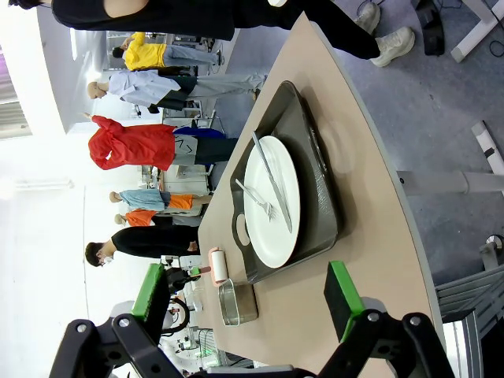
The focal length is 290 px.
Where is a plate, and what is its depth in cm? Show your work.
Pixel: (268, 245)
Endpoints: (272, 136), (272, 267)
Span in the image = 267 - 136 = 131 px
Real span: about 25.2 cm
Distance = focal length * real span / span in the image = 290 * 25.2 / 131 = 55.8 cm
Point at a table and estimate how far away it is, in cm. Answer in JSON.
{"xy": [378, 228], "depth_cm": 32.1}
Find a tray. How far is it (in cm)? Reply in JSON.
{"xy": [323, 213], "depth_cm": 41.9}
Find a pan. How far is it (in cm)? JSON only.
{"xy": [238, 304], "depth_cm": 67.6}
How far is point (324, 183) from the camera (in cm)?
40.6
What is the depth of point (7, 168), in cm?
347.4
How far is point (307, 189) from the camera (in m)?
0.460
